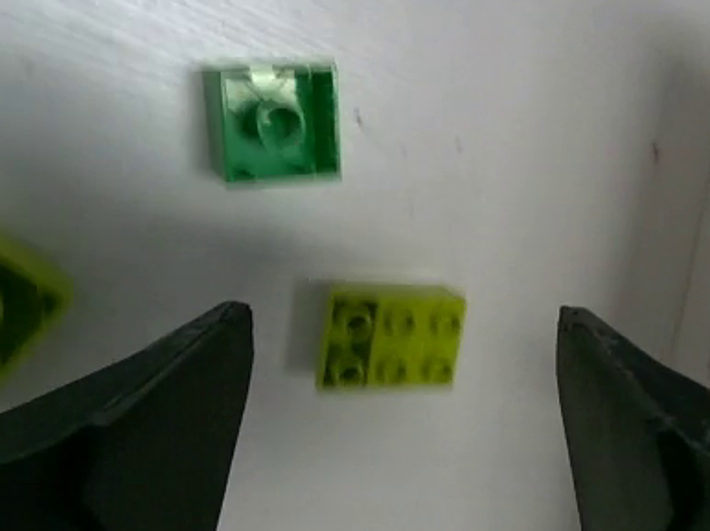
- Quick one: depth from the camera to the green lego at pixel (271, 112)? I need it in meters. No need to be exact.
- About 0.19 meters
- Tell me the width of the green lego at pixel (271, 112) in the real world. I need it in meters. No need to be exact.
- About 0.03 meters
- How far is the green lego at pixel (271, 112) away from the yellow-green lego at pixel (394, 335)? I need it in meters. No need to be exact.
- About 0.08 meters
